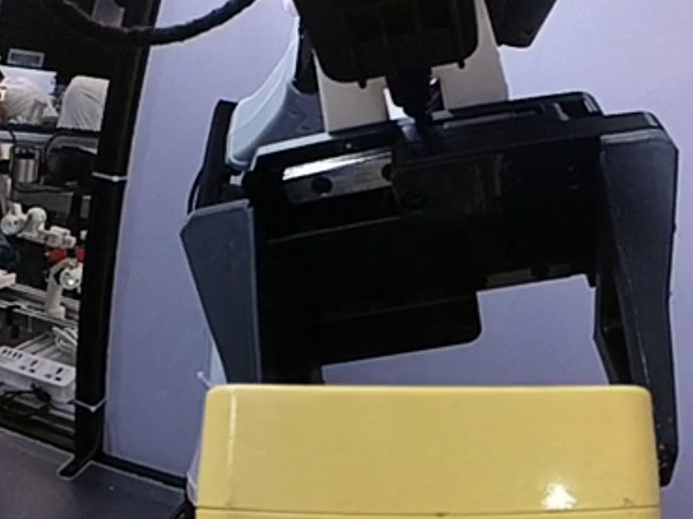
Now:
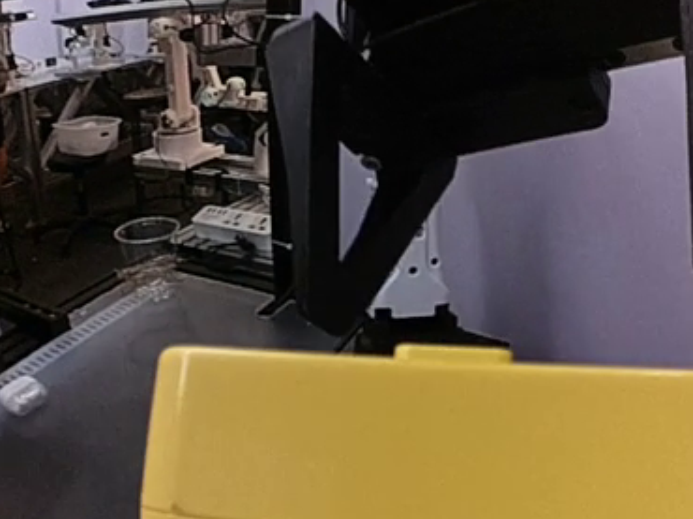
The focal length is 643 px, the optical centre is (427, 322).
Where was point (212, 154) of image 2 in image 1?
[4, 283]
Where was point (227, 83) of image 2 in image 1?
[28, 213]
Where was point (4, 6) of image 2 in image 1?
out of view
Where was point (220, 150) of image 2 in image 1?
[11, 279]
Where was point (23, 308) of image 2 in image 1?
out of view
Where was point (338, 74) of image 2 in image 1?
moved
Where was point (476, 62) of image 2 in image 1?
moved
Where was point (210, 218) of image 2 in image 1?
[5, 361]
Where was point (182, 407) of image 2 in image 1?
moved
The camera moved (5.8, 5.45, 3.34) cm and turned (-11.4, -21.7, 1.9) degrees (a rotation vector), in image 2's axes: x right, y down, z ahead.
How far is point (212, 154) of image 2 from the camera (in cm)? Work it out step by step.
Same point in image 1: (4, 283)
Lens distortion: too large to triangulate
Estimated depth ≈ 131.7 cm
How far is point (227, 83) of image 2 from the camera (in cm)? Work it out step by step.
Same point in image 1: (28, 213)
Lens distortion: too large to triangulate
Estimated depth ≈ 116.0 cm
